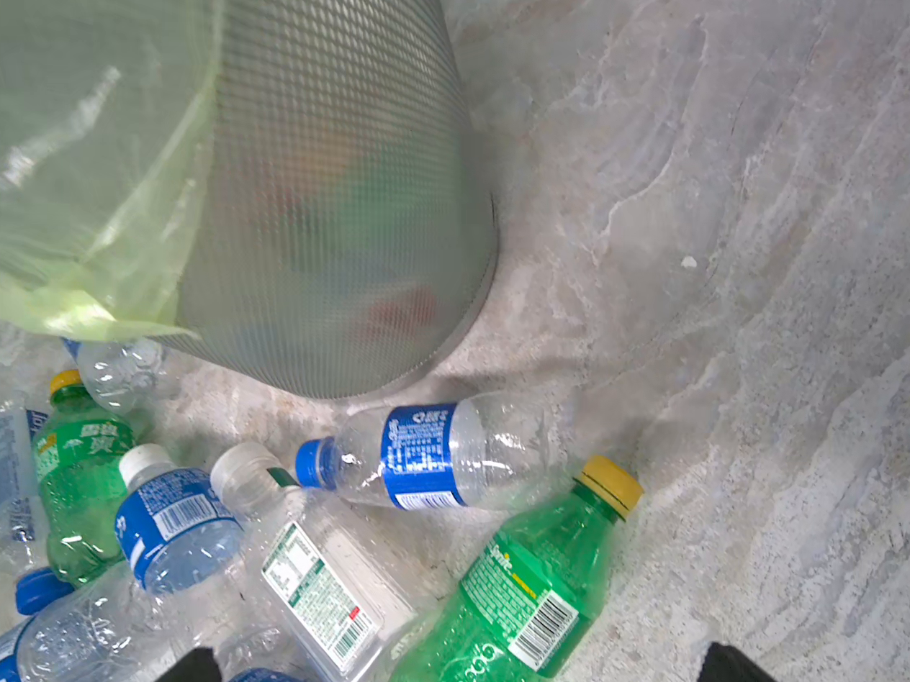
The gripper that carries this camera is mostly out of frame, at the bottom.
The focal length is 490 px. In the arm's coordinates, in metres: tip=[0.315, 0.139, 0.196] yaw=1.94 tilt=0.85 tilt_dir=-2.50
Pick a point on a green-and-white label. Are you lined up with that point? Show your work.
Green-and-white label: at (532, 618)
Spot straight below the gripper: (542, 621)
Gap right in the picture ≈ -0.004 m
Gap up in the picture ≈ 0.001 m
Picture right, in the arm's axes = (cos(yaw), sin(yaw)) = (cos(1.94), sin(1.94)) = (-0.361, 0.933)
Picture up, in the arm's axes = (-sin(yaw), cos(yaw)) = (-0.933, -0.361)
Move = gap right × picture right + gap up × picture up = -0.004 × (-0.361, 0.933) + 0.001 × (-0.933, -0.361) = (0.001, -0.004) m
New position = tip + move = (0.315, 0.139) + (0.001, -0.004) = (0.316, 0.135) m
Length of the move = √(0.001² + (-0.004)²) = 0.004 m
Lined up (within 0.02 m)? 0.004 < 0.02, so yes
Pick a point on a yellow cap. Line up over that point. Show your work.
Yellow cap: at (604, 478)
Spot straight below the gripper: (542, 621)
Gap right in the picture ≈ 0.033 m
Gap up in the picture ≈ 0.059 m
Picture right, in the arm's axes = (cos(yaw), sin(yaw)) = (cos(1.94), sin(1.94)) = (-0.361, 0.933)
Picture up, in the arm's axes = (-sin(yaw), cos(yaw)) = (-0.933, -0.361)
Move = gap right × picture right + gap up × picture up = 0.033 × (-0.361, 0.933) + 0.059 × (-0.933, -0.361) = (-0.067, 0.009) m
New position = tip + move = (0.315, 0.139) + (-0.067, 0.009) = (0.248, 0.148) m
Length of the move = √((-0.067)² + 0.009²) = 0.068 m
Lined up already (within 0.02 m)? 0.068 ≥ 0.02, so no
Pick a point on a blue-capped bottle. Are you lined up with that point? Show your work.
Blue-capped bottle: at (479, 450)
Spot straight below the gripper: (542, 621)
Gap right in the picture ≈ -0.027 m
Gap up in the picture ≈ 0.075 m
Picture right, in the arm's axes = (cos(yaw), sin(yaw)) = (cos(1.94), sin(1.94)) = (-0.361, 0.933)
Picture up, in the arm's axes = (-sin(yaw), cos(yaw)) = (-0.933, -0.361)
Move = gap right × picture right + gap up × picture up = -0.027 × (-0.361, 0.933) + 0.075 × (-0.933, -0.361) = (-0.060, -0.052) m
New position = tip + move = (0.315, 0.139) + (-0.060, -0.052) = (0.255, 0.087) m
Length of the move = √((-0.060)² + (-0.052)²) = 0.079 m
Lined up (within 0.02 m)? 0.079 ≥ 0.02, so no
